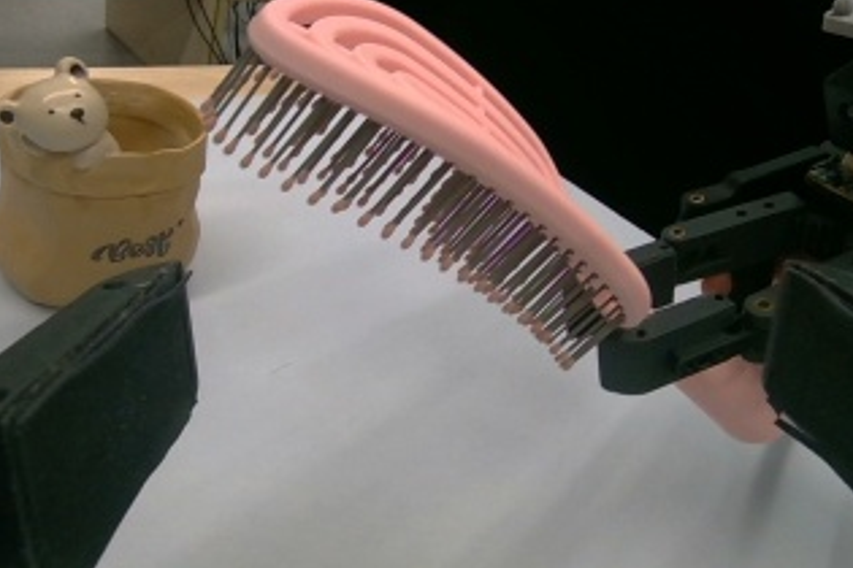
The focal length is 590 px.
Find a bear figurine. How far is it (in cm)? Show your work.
Location: (55, 117)
Edges: (26, 147), (101, 98)
Span in pixels = √((101 - 26)² + (147 - 98)²) = 90 px
Physical span ≈ 3.2 cm
Distance = focal length × physical span / span in pixels = 590 × 3.2 / 90 = 21.0 cm
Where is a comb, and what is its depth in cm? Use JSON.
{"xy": [315, 85], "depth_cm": 10.3}
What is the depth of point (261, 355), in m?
0.268
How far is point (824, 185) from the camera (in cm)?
19.9
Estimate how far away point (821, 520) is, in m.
0.299
